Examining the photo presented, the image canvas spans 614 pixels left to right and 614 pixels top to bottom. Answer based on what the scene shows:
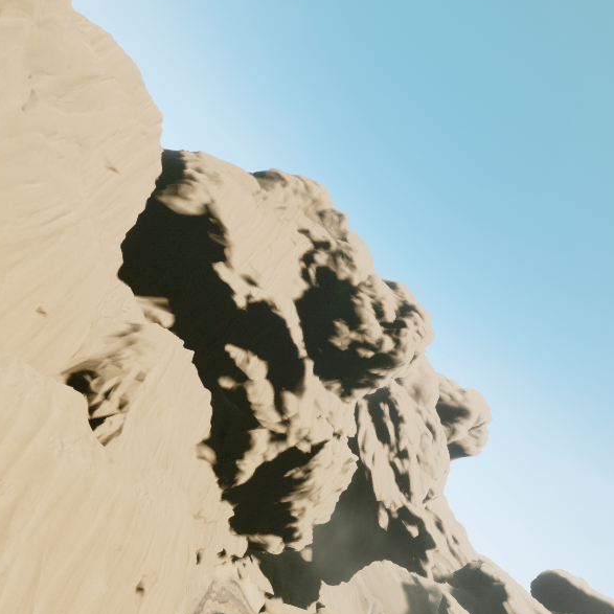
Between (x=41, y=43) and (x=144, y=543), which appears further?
(x=41, y=43)

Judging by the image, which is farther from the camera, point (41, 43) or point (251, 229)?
point (251, 229)

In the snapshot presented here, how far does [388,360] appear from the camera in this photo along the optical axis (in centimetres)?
4092

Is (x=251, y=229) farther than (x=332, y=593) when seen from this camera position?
No

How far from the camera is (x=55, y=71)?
1893 centimetres

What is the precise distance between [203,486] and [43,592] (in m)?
22.1

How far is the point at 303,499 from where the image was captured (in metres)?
35.9

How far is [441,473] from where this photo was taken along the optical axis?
62191 mm

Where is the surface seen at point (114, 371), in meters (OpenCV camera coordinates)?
(-11.42, 3.89, 19.82)

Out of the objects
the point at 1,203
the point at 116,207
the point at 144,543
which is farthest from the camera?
the point at 116,207

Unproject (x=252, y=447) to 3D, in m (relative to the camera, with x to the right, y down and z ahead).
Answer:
(-5.29, 13.78, 32.37)

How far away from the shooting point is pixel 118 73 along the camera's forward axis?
2695cm

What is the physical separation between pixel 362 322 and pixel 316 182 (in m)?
22.1

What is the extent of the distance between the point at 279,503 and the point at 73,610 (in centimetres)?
2901

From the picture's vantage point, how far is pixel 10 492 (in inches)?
360

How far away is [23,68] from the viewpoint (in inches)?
627

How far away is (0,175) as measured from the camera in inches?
532

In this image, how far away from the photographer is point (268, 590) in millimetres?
40118

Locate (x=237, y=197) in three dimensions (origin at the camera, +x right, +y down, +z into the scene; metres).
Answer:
(-7.37, -11.75, 36.45)

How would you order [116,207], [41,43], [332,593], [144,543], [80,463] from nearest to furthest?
[80,463]
[144,543]
[41,43]
[116,207]
[332,593]

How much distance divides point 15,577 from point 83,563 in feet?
7.41

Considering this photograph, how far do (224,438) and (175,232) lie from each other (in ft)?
69.5

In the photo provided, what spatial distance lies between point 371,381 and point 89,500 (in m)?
34.9
